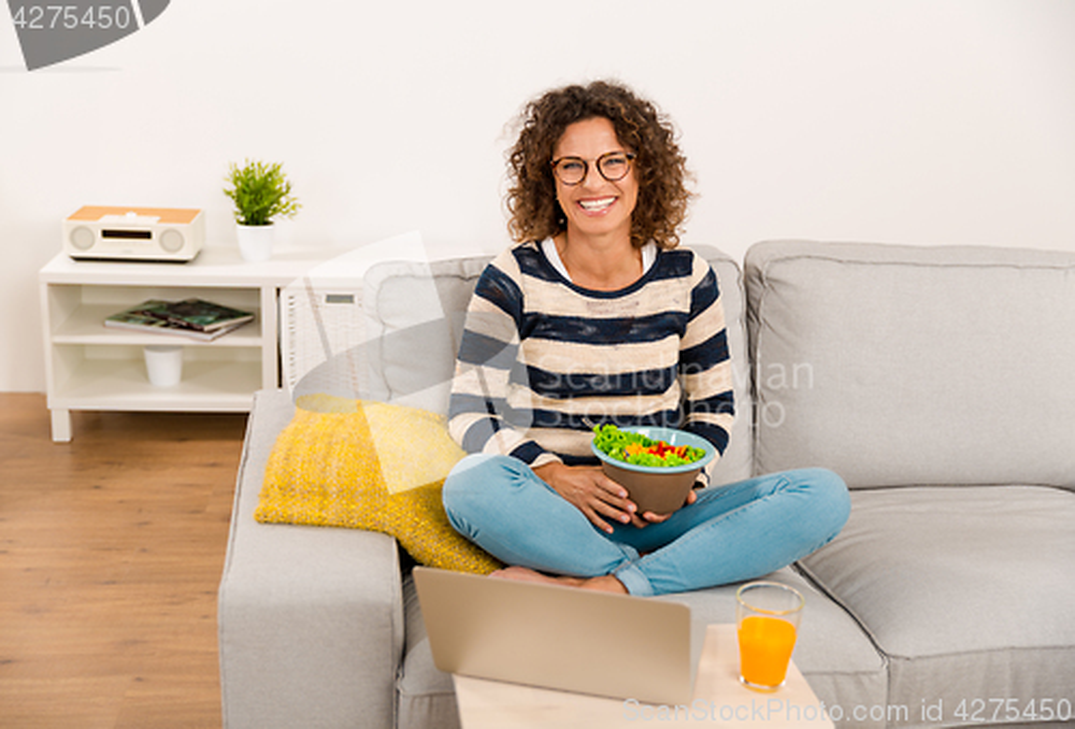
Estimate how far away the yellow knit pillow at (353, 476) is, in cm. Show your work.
Endpoints: (258, 502), (500, 567)
Real span ≈ 38.5 cm
Span in the image = √((500 − 258)² + (567 − 502)²) = 251 px
Focal length ≈ 1000 px
Distance = focal length × real span / span in the image = 1000 × 38.5 / 251 = 153.4 cm
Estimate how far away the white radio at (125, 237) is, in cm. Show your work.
Endpoints: (63, 231), (204, 236)
Real span ≈ 40.4 cm
Span in the image = √((204 − 63)² + (236 − 231)²) = 141 px
Distance = focal length × real span / span in the image = 1000 × 40.4 / 141 = 286.5 cm
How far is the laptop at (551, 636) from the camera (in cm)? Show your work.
Endpoints: (423, 616), (691, 654)
Real span ≈ 31.1 cm
Span in the image = √((691 − 423)² + (654 − 616)²) = 271 px
Distance = focal length × real span / span in the image = 1000 × 31.1 / 271 = 114.8 cm
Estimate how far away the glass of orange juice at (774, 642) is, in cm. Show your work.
Endpoints: (769, 581), (769, 691)
Real span ≈ 13.0 cm
Span in the image = 691 − 581 = 110 px
Distance = focal length × real span / span in the image = 1000 × 13.0 / 110 = 118.2 cm
